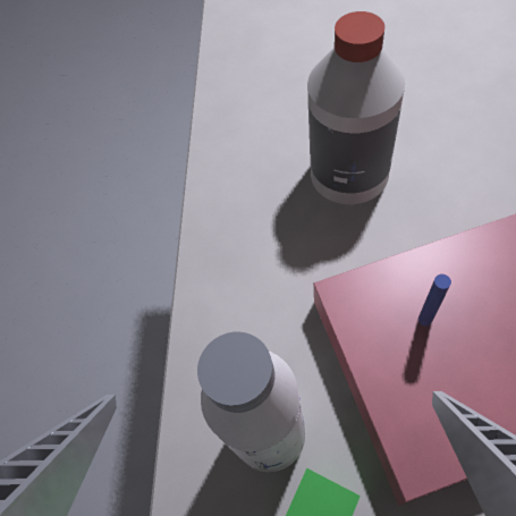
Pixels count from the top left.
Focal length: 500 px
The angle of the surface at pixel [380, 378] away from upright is 90°.
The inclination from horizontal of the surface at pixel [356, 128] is 90°.
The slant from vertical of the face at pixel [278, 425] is 18°.
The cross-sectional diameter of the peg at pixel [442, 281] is 0.9 cm.
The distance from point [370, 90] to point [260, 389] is 21.0 cm.
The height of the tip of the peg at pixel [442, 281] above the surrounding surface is 5.4 cm.
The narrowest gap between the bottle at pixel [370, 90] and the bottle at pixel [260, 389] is 16.5 cm.
